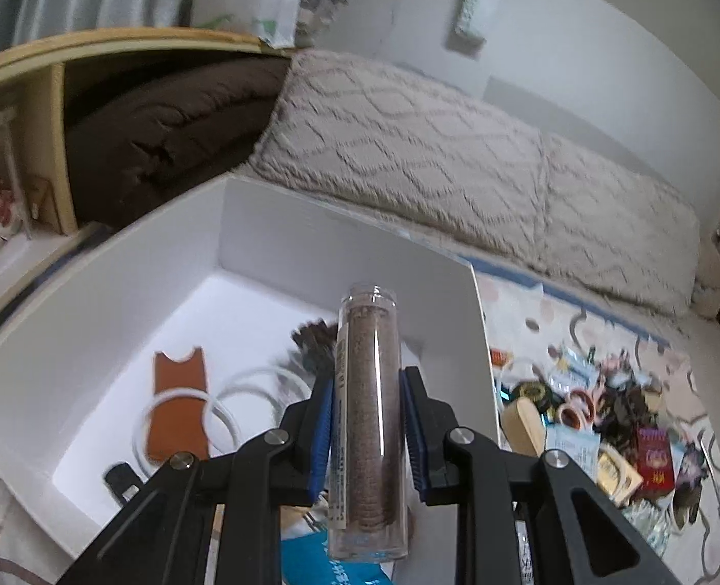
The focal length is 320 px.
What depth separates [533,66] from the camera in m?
0.775

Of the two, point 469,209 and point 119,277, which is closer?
point 119,277

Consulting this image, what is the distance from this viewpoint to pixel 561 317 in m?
0.423

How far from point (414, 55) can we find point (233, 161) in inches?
31.29

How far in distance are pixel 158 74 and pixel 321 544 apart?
70.3cm

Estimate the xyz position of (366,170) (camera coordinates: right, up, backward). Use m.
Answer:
(0.013, 0.236, -0.581)

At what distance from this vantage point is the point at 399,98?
0.579 meters

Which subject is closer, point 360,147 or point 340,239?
point 340,239

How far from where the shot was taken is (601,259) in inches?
23.64

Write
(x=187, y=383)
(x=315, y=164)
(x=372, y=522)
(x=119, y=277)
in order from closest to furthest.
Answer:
(x=372, y=522)
(x=119, y=277)
(x=187, y=383)
(x=315, y=164)

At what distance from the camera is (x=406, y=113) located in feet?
1.904

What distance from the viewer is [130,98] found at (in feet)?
1.038

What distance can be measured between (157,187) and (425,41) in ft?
3.307

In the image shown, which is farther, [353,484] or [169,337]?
[169,337]

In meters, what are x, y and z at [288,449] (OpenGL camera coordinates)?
(-0.019, -0.041, -0.075)

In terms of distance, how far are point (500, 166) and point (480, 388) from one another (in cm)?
58.6

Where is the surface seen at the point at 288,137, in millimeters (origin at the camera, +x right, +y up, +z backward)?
(-144, 313, -570)

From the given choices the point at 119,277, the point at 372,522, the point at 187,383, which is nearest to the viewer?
the point at 372,522

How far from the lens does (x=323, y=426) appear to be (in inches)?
3.44

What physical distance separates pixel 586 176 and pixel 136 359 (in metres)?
0.940

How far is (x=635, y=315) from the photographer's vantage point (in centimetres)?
56.7

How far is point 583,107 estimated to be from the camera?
2.608 feet

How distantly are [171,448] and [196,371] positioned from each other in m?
0.075
